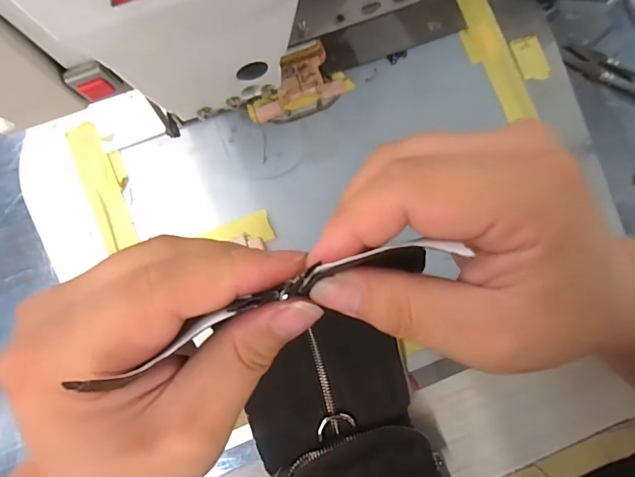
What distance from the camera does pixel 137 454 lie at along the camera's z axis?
0.14 meters

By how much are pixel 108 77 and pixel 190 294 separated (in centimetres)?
12.7

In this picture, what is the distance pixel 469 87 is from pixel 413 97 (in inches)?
1.90

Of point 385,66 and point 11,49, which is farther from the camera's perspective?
point 385,66

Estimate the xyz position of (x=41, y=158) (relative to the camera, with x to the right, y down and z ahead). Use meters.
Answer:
(-0.213, -0.062, 0.349)

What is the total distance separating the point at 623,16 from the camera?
35.5 cm

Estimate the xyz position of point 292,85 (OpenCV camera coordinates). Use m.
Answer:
(-0.018, -0.114, 0.323)

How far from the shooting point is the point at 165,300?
13.0cm

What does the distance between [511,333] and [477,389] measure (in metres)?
0.23

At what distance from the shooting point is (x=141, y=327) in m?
0.13

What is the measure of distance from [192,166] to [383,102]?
16.3 cm

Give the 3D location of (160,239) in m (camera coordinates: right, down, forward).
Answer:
(-0.054, 0.000, 0.155)

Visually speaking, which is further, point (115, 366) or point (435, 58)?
point (435, 58)

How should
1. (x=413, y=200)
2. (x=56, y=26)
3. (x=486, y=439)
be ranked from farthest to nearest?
(x=486, y=439) → (x=56, y=26) → (x=413, y=200)

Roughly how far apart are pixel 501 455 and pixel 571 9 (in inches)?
15.23

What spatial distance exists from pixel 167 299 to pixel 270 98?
0.839ft

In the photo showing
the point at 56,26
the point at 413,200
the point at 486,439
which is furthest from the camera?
the point at 486,439

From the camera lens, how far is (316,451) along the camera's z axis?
30.7cm

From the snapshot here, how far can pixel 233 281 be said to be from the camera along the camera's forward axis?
0.14 metres

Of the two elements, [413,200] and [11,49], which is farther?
[11,49]

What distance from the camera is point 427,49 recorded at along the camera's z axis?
13.96 inches

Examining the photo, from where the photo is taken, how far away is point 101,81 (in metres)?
0.20

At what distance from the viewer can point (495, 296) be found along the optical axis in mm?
138
